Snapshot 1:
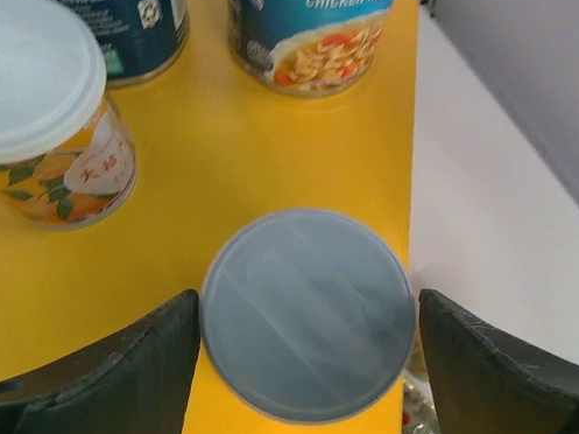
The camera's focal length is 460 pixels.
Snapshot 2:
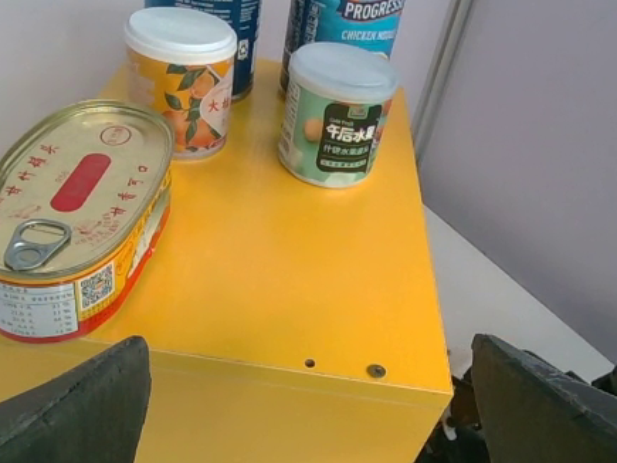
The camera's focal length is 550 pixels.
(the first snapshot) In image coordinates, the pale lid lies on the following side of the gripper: left.
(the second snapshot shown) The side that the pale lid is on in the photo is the left.
